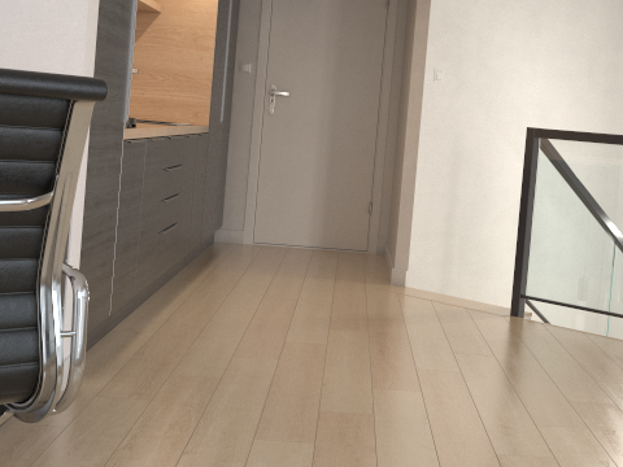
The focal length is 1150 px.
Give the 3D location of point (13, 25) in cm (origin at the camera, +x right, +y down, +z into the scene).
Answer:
(-95, -67, 381)

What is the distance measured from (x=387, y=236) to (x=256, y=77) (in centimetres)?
149

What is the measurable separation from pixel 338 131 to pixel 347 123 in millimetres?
87

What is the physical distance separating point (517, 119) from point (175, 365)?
12.2 ft

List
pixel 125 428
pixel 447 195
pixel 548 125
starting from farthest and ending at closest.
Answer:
pixel 548 125, pixel 447 195, pixel 125 428

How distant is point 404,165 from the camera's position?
22.5 feet

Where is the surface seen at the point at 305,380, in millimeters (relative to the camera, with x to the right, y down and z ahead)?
(-17, 534, 4256)

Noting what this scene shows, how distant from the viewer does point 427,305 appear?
6198 millimetres

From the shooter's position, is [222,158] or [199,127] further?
[222,158]

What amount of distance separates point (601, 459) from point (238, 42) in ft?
18.0

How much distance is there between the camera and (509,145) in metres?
7.36

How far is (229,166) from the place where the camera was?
8.42 metres

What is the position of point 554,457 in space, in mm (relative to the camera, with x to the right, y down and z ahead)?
(732, 675, 3449)

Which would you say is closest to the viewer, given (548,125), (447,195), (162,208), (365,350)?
(365,350)

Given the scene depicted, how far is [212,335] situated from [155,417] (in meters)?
1.35

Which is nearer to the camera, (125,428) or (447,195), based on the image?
(125,428)

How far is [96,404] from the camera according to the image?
3761 mm

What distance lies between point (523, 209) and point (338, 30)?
2836mm

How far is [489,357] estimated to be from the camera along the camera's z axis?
4901 mm

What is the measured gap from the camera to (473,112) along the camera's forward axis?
7.07 m

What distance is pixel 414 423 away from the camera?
3.75m

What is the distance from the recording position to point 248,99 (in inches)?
329

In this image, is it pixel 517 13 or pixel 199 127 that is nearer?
pixel 199 127
